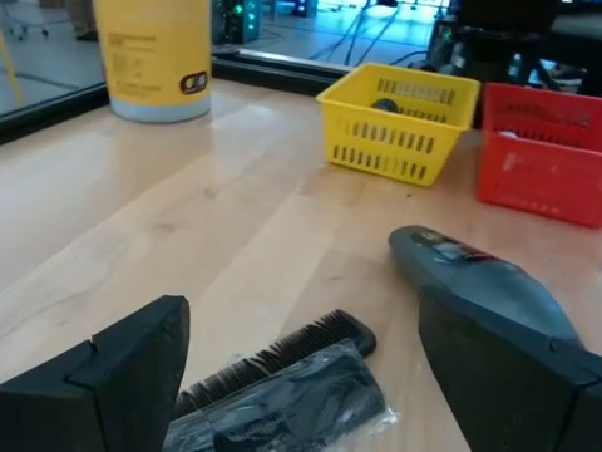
Question: Compared with panning right, does panning the camera left carry more or less chance of the yellow bin located at (399, 119) blocking the middle of the view?
Answer: less

Question: Ignoring the half of the frame that the yellow bin located at (399, 119) is in, which half remains to look at, left or right?
Answer: left

Question: Is the strip of image to the left of the dark grey tube wider than the strip to its right?
Answer: yes

